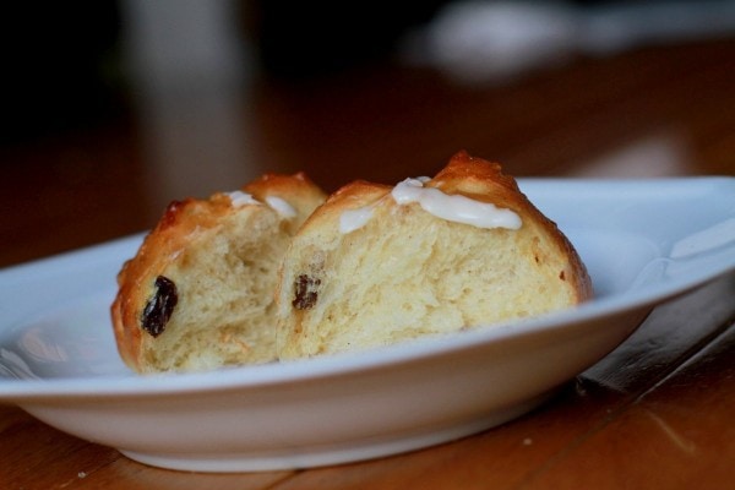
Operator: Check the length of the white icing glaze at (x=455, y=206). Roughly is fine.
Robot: about 0.03 m
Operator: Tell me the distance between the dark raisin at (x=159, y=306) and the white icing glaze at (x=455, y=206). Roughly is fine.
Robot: about 0.08 m
